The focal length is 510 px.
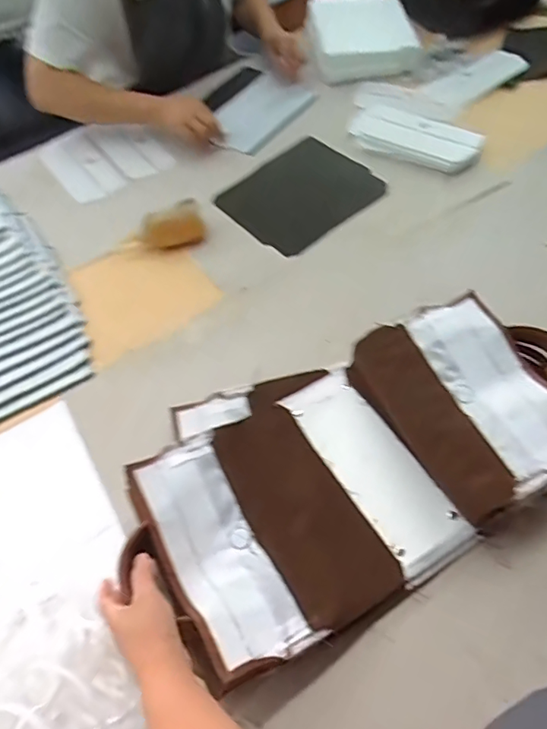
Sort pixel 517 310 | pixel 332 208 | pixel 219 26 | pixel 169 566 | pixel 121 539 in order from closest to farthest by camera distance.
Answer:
pixel 169 566, pixel 121 539, pixel 517 310, pixel 332 208, pixel 219 26

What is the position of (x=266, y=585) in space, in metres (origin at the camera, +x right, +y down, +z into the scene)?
(-0.007, 0.220, 0.505)

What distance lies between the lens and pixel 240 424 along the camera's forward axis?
61.7 cm

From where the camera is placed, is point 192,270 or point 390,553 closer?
point 390,553

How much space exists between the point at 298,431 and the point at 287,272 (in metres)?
0.274

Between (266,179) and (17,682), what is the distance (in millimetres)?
793

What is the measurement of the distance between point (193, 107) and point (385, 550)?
0.820 m

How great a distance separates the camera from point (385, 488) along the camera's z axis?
0.587 metres

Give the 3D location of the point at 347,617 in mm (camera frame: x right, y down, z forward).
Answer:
(72, 247, 495)

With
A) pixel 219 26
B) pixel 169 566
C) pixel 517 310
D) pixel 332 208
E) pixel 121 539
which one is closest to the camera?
pixel 169 566

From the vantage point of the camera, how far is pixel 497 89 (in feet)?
3.424

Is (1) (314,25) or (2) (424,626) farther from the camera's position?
(1) (314,25)

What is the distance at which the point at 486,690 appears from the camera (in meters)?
0.482

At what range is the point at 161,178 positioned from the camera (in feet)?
3.168

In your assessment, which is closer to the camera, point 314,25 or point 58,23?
point 58,23

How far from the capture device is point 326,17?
1175 millimetres

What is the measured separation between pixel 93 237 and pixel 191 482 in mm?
571

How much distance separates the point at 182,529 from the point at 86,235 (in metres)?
0.618

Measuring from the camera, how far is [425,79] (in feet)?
3.652

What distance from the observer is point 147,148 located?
103.5 cm

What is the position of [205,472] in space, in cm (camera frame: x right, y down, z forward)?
(-7.5, 11.9, 55.8)

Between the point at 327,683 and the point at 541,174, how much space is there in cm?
87.5

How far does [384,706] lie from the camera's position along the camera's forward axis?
48.8 centimetres
